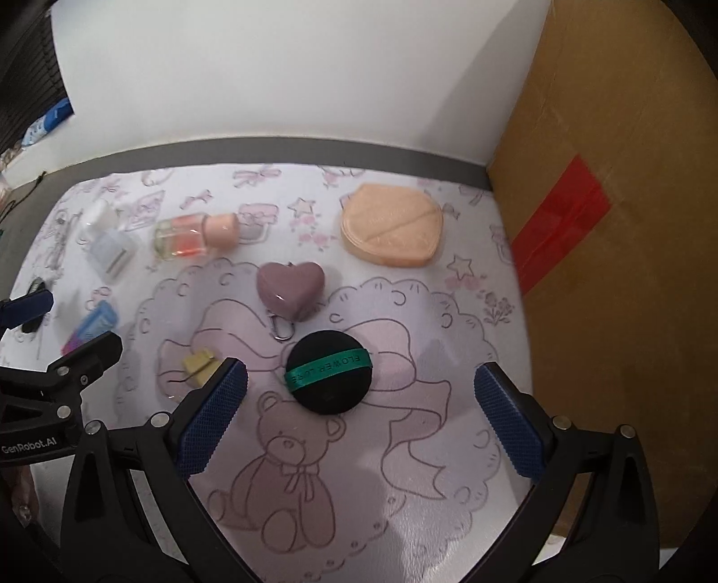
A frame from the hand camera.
Operator: Seen from the camera, which is farther off, the spot at (316,175) or the spot at (273,483)? Use a full sentence.
Robot: Between the spot at (273,483) and the spot at (316,175), the one that lies farther from the camera is the spot at (316,175).
Operator: how far away is the spot at (419,170) from the spot at (316,175)
I need it in inches. Use a full sentence.
Robot: The segment joining the spot at (316,175) and the spot at (419,170) has a length of 3.4in.
Operator: How far is the spot at (204,158) from me, looking through this camera? I need it in inches. Use a full sentence.
Robot: The spot at (204,158) appears at a camera distance of 8.3in.
Operator: Estimate the camera's range to the spot at (379,268). I need it in inches. Use a full sentence.
Robot: The camera sees the spot at (379,268) at a depth of 6.5in.
Operator: Compare the spot at (419,170) with the spot at (404,366): which one is closer to the camera? Use a full sentence.
Robot: For the spot at (419,170) versus the spot at (404,366), closer to the camera is the spot at (404,366).
Operator: how far apart the spot at (376,237) and the spot at (204,158)
I need it in inches. Use a full sentence.
Robot: The vector from the spot at (376,237) to the spot at (204,158) has a length of 7.4in.
Operator: What distance is there between the spot at (404,366) and the spot at (379,268)? I need it in inches. Use a full sentence.
Robot: The distance from the spot at (404,366) to the spot at (379,268) is 2.3in.
Operator: Estimate the camera's range to the spot at (376,237). I need it in inches. Use a full sentence.
Robot: The distance from the camera to the spot at (376,237) is 6.1in.
